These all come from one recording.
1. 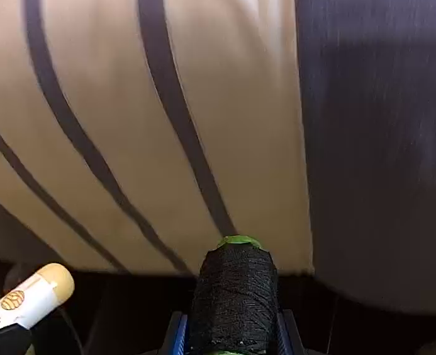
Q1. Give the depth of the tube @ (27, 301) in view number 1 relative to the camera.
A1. 15.7 centimetres.

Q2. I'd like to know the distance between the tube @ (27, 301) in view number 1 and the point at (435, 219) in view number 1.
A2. 18.5 centimetres.

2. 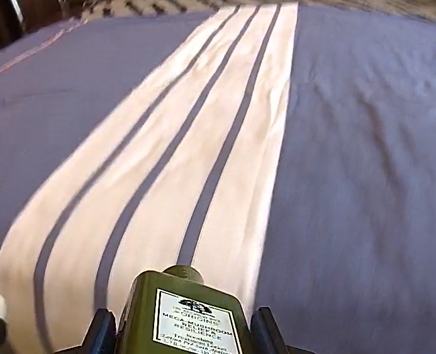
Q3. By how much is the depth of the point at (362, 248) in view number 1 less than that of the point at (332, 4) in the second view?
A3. 76.9 centimetres.

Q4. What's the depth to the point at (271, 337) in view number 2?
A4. 9.9 centimetres.

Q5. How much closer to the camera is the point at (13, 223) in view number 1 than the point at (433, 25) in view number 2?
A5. 54.7 centimetres.

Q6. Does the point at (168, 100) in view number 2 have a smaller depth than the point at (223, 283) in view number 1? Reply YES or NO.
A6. NO.

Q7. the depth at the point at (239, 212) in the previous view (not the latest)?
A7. 18.7 centimetres.

